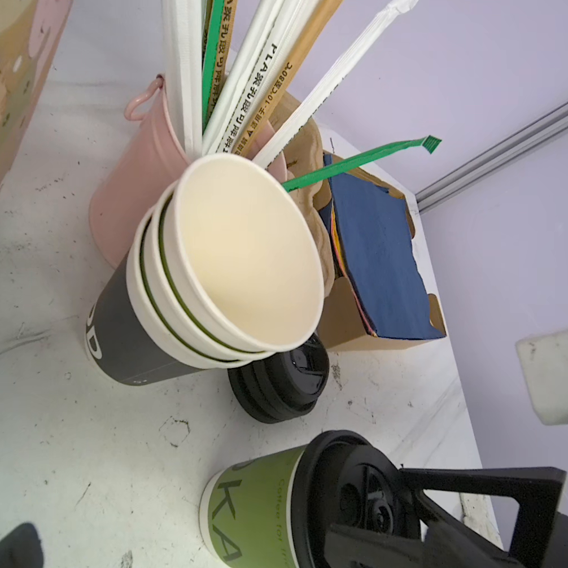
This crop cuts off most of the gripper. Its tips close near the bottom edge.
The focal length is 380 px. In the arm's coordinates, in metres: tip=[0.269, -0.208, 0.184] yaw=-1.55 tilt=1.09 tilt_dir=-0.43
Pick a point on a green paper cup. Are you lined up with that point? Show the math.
Green paper cup: at (257, 525)
Spot straight below the gripper: (48, 539)
Gap right in the image ≈ 0.092 m
Gap up in the image ≈ 0.006 m
Image right, in the arm's axes = (cos(yaw), sin(yaw)) = (cos(-1.55), sin(-1.55)) = (0.021, -1.000)
Image up, in the arm's axes = (-sin(yaw), cos(yaw)) = (1.000, 0.021)
Move = gap right × image right + gap up × image up = 0.092 × (0.021, -1.000) + 0.006 × (1.000, 0.021) = (0.008, -0.092) m
New position = tip + move = (0.269, -0.208) + (0.008, -0.092) = (0.277, -0.300) m
Distance to move = √(0.008² + (-0.092)²) = 0.092 m
Lined up (within 0.02 m)? 0.092 ≥ 0.02, so no
